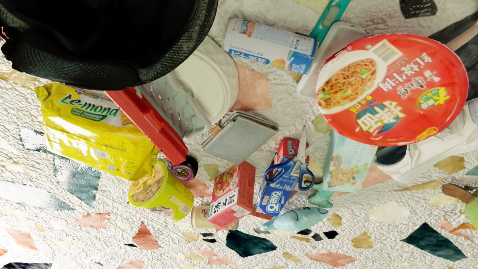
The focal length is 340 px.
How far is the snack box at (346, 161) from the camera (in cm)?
66.0
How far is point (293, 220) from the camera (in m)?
0.776
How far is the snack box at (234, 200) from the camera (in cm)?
74.6
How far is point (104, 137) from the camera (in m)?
0.644
